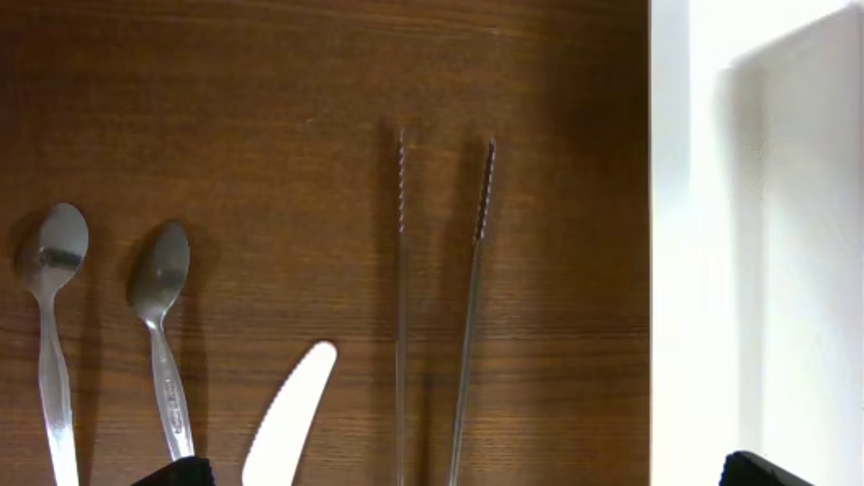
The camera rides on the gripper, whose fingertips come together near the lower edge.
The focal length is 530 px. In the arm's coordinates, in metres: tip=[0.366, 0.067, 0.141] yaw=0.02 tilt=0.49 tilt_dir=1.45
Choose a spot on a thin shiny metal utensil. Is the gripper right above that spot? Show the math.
Thin shiny metal utensil: at (490, 166)
Going straight down, the gripper lands at: (444, 379)
Gap right in the picture ≈ 0.020 m
Gap up in the picture ≈ 0.100 m
Picture right, in the arm's axes = (cos(yaw), sin(yaw)) = (cos(0.02), sin(0.02)) = (1.000, 0.020)
Picture up, in the arm's axes = (-sin(yaw), cos(yaw)) = (-0.020, 1.000)
Move = gap right × picture right + gap up × picture up = 0.020 × (1.000, 0.020) + 0.100 × (-0.020, 1.000) = (0.018, 0.100) m
Target = tip + move = (0.366, 0.067) + (0.018, 0.100) = (0.384, 0.167) m
Distance to move = √(0.018² + 0.100²) = 0.102 m
Lined up (within 0.02 m)? 0.102 ≥ 0.02, so no
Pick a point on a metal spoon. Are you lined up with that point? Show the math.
Metal spoon: at (159, 275)
Going straight down, the gripper lands at: (444, 379)
Gap right in the picture ≈ -0.126 m
Gap up in the picture ≈ 0.046 m
Picture right, in the arm's axes = (cos(yaw), sin(yaw)) = (cos(0.02), sin(0.02)) = (1.000, 0.020)
Picture up, in the arm's axes = (-sin(yaw), cos(yaw)) = (-0.020, 1.000)
Move = gap right × picture right + gap up × picture up = -0.126 × (1.000, 0.020) + 0.046 × (-0.020, 1.000) = (-0.127, 0.043) m
Target = tip + move = (0.366, 0.067) + (-0.127, 0.043) = (0.239, 0.110) m
Distance to move = √((-0.127)² + 0.043²) = 0.134 m
Lined up (within 0.02 m)? 0.134 ≥ 0.02, so no
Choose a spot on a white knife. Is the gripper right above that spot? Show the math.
White knife: at (275, 452)
Going straight down, the gripper lands at: (444, 379)
Gap right in the picture ≈ -0.076 m
Gap up in the picture ≈ -0.032 m
Picture right, in the arm's axes = (cos(yaw), sin(yaw)) = (cos(0.02), sin(0.02)) = (1.000, 0.020)
Picture up, in the arm's axes = (-sin(yaw), cos(yaw)) = (-0.020, 1.000)
Move = gap right × picture right + gap up × picture up = -0.076 × (1.000, 0.020) + (-0.032) × (-0.020, 1.000) = (-0.075, -0.034) m
Target = tip + move = (0.366, 0.067) + (-0.075, -0.034) = (0.291, 0.033) m
Distance to move = √((-0.075)² + (-0.034)²) = 0.082 m
Lined up (within 0.02 m)? 0.082 ≥ 0.02, so no
